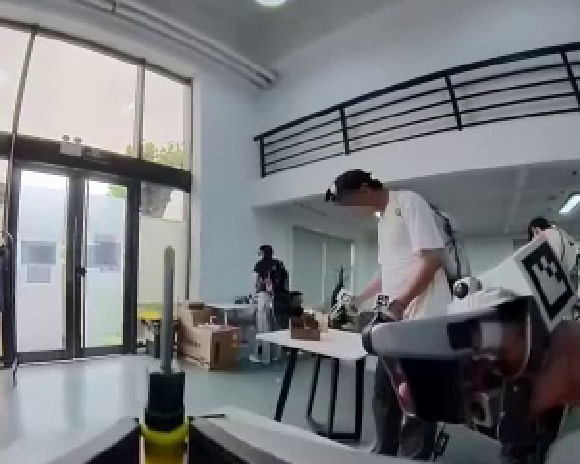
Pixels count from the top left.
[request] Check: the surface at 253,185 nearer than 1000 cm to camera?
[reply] yes
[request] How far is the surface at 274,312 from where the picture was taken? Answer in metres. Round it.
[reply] 3.89 m
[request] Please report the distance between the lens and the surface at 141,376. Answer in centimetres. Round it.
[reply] 251 cm
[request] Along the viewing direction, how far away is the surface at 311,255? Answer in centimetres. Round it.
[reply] 630 cm
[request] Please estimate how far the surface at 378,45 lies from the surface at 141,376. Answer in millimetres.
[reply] 5338 mm
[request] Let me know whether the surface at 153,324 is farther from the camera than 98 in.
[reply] yes
